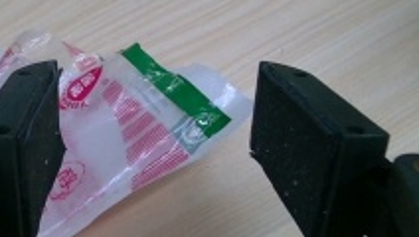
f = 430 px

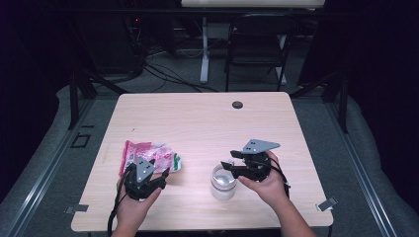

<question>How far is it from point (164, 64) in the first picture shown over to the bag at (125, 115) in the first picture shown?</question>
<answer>~3.6 inches.</answer>
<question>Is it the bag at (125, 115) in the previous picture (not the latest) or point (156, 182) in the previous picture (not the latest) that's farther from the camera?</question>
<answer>Point (156, 182) in the previous picture (not the latest).</answer>
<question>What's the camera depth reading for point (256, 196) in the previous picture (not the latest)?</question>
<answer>~8.5 inches.</answer>
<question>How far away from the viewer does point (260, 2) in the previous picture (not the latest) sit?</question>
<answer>~11.4 inches.</answer>
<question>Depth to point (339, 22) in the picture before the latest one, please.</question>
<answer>~11.0 inches.</answer>
